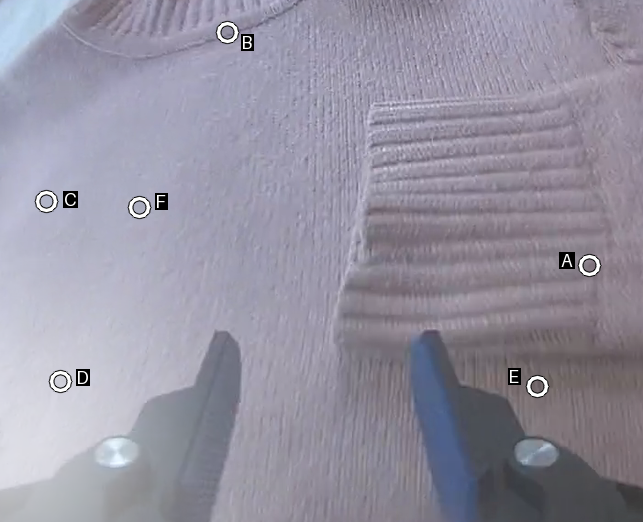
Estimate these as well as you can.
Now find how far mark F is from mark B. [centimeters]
About 10.5 cm.
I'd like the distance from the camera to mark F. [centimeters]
About 22.9 cm.
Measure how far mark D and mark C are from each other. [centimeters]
About 9.9 cm.
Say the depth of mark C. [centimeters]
About 25.3 cm.
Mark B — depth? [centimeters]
About 26.7 cm.
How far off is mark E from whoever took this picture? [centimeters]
About 14.8 cm.
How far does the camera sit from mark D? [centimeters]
About 20.0 cm.
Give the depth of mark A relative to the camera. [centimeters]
About 15.5 cm.
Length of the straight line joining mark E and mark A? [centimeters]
About 3.9 cm.
